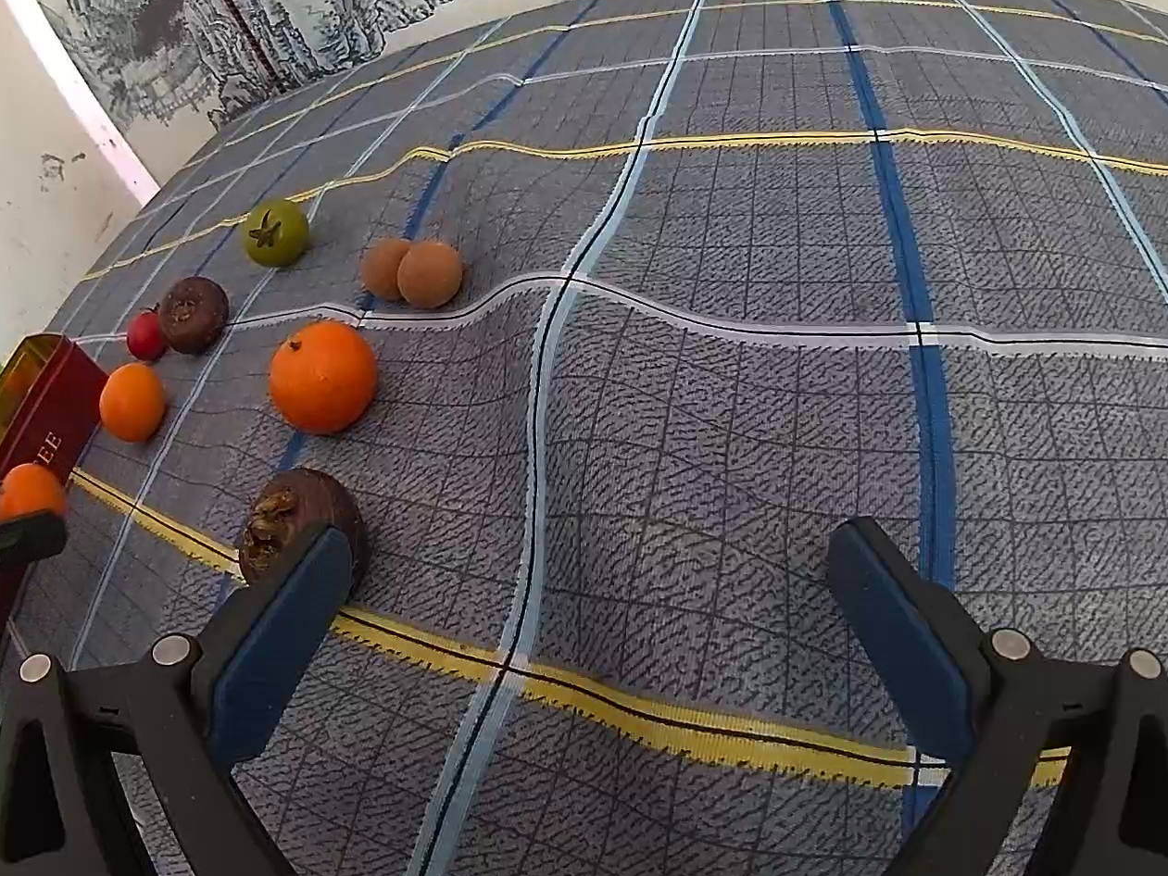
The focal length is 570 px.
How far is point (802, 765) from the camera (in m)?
0.08
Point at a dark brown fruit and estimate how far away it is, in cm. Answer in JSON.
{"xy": [193, 310], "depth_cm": 24.3}
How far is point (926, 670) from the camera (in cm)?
6.1
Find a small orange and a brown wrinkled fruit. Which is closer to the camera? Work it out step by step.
Small orange: at (321, 377), depth ≈ 16.6 cm
Brown wrinkled fruit: at (430, 277), depth ≈ 19.7 cm
Compare the depths: 16.6 < 19.7
Closer: small orange
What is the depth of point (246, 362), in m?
0.23
